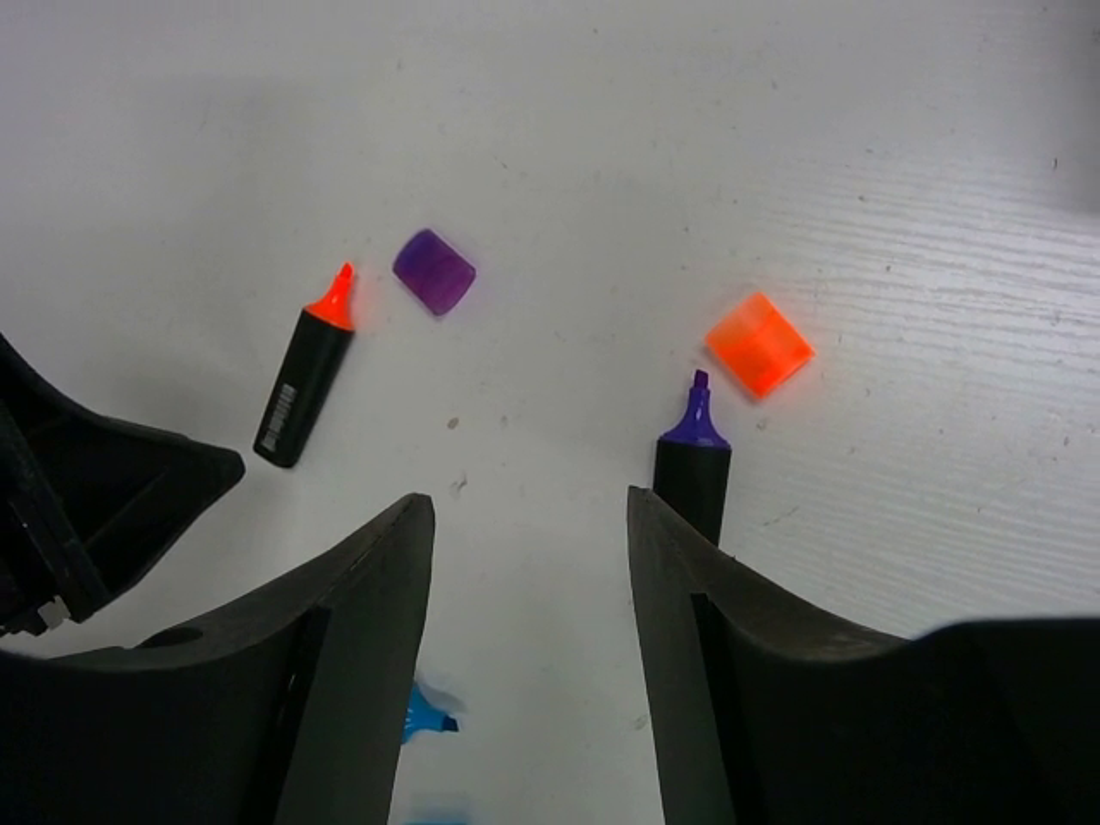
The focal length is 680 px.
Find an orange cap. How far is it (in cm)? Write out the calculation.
Location: (753, 339)
Edge pixels: (731, 314), (786, 378)
Size in pixels = √((786 − 731)² + (378 − 314)²) = 84 px
Real size ≈ 3.0 cm
Depth = focal length × real size / size in pixels = 680 × 3.0 / 84 = 24.3 cm
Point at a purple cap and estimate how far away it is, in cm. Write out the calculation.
Location: (430, 267)
Edge pixels: (407, 244), (461, 297)
Size in pixels = √((461 − 407)² + (297 − 244)²) = 76 px
Real size ≈ 3.3 cm
Depth = focal length × real size / size in pixels = 680 × 3.3 / 76 = 29.5 cm
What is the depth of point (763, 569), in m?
0.250
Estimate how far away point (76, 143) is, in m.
0.395
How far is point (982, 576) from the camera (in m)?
0.226
